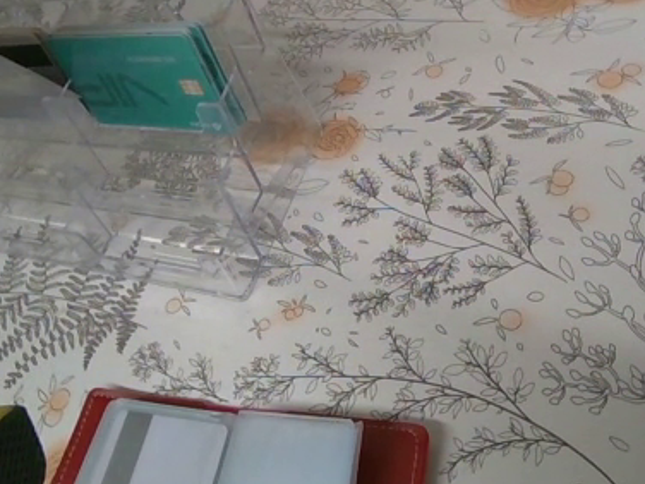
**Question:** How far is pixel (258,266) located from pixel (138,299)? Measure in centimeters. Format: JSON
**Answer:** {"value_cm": 6.6}

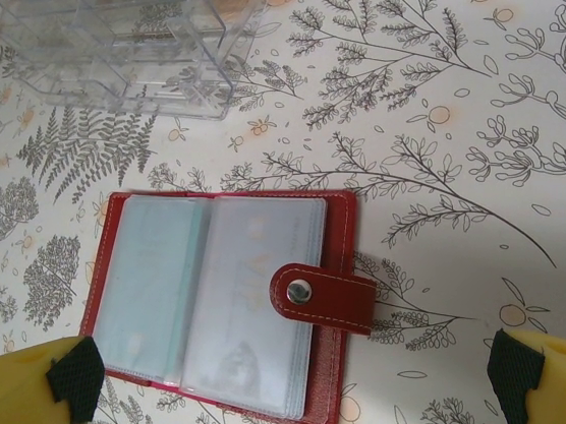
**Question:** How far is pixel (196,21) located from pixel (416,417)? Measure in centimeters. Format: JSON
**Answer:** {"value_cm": 26.7}

